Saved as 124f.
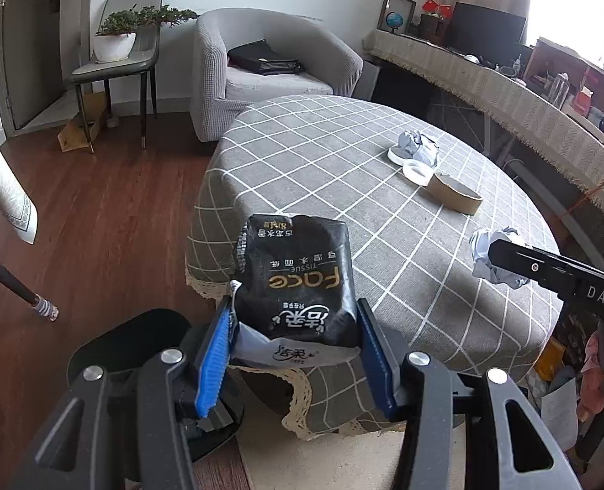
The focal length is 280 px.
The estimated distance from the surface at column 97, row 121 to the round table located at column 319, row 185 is 1.543 meters.
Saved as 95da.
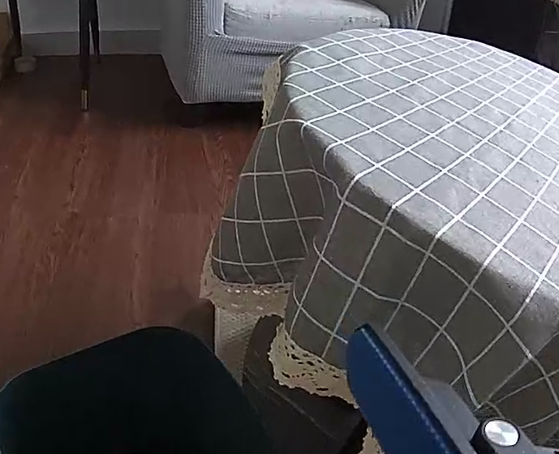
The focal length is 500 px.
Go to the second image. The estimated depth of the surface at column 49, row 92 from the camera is 1.449 meters.
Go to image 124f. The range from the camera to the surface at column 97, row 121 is 1.111 meters.
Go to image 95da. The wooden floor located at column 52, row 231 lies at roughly 0.962 meters from the camera.
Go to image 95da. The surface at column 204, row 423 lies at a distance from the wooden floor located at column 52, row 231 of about 0.614 meters.
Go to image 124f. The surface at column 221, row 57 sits 0.803 meters from the camera.
